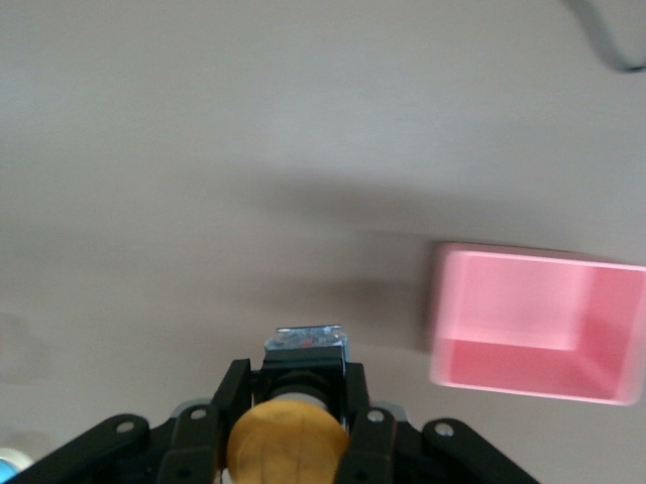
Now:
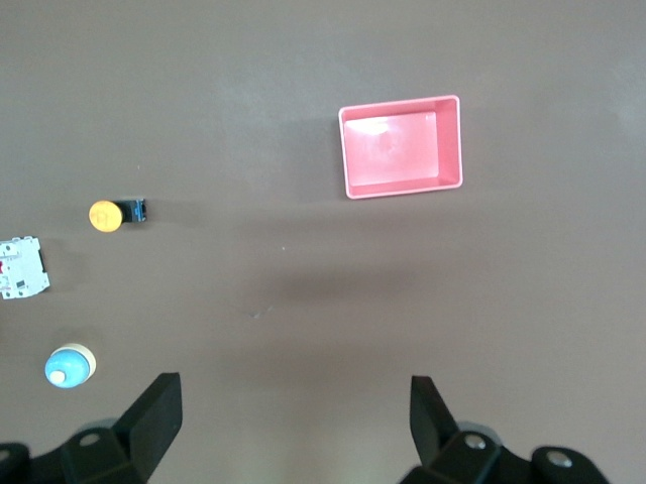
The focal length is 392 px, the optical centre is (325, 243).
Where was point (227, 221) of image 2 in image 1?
[244, 342]
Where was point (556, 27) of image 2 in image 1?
out of view
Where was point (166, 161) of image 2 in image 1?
[174, 245]
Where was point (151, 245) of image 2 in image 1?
[134, 350]
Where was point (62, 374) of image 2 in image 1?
out of view
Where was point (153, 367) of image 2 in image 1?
out of view
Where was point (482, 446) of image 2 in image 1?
on the gripper
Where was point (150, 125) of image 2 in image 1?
[163, 192]
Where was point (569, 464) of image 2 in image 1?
on the gripper
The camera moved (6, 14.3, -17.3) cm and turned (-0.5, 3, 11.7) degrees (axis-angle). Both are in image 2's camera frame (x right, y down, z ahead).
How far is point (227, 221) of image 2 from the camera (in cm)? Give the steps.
Same point in image 1: (244, 342)
Lens distortion: small
Without the rotation = (244, 342) rotated by (0.5, -3, -11.7) degrees = (244, 356)
Disparity in y = 356 − 221 = 135 px
Pixels from centre = 356 − 243 = 113 px
Depth = (focal length × move down − pixels from centre × move ahead) / disparity = (392 × 14.3 − 113 × (-17.3)) / 135 = (5605.6 − (-1954.9)) / 135 = 7560.5 / 135 = 56.0 cm
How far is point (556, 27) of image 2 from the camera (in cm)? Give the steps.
Same point in image 1: out of view, so can't triangulate
Estimated depth ≈ 51.0 cm
